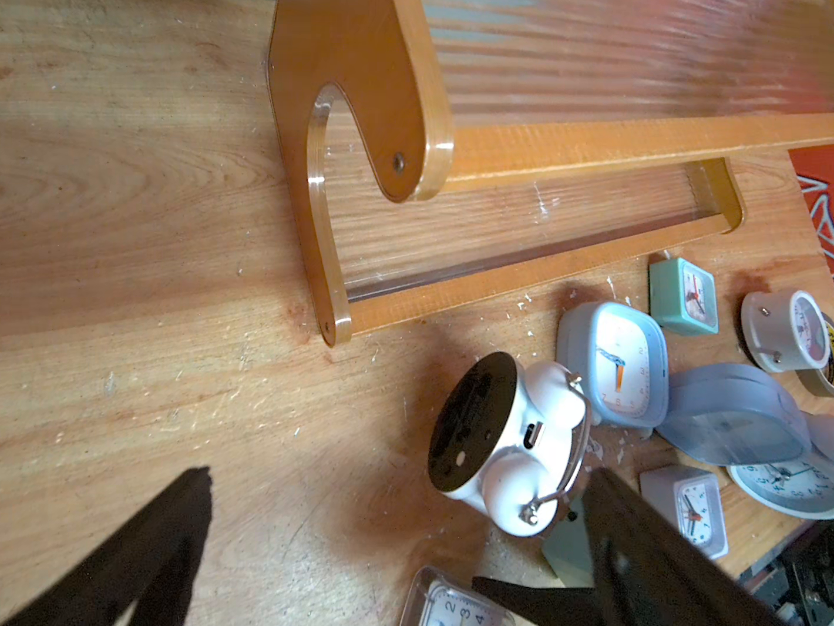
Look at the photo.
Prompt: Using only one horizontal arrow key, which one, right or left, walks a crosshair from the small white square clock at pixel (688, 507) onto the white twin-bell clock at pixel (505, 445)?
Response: left

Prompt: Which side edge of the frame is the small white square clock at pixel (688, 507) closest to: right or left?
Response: right

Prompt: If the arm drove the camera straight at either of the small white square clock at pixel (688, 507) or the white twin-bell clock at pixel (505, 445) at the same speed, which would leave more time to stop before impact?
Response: the small white square clock

